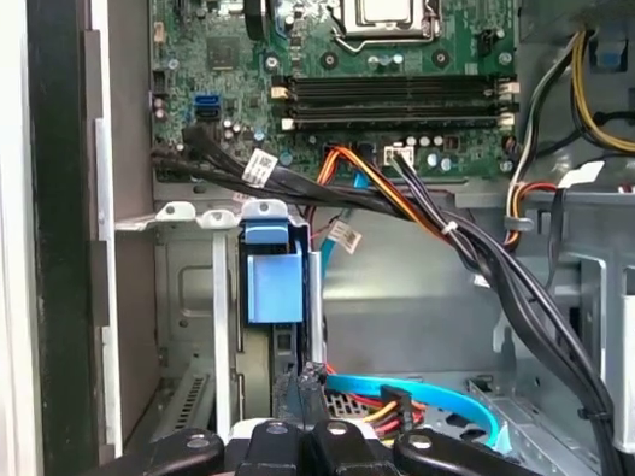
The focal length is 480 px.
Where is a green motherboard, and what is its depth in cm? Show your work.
Pixel: (205, 54)
Endpoints: (153, 46), (515, 46)
Size in pixels = 515 - 153 = 362 px
True size ~ 24.5 cm
Depth = focal length * true size / size in pixels = 480 * 24.5 / 362 = 32.5 cm
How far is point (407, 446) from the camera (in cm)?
10.4
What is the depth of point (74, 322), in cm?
16.9
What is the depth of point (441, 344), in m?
0.346
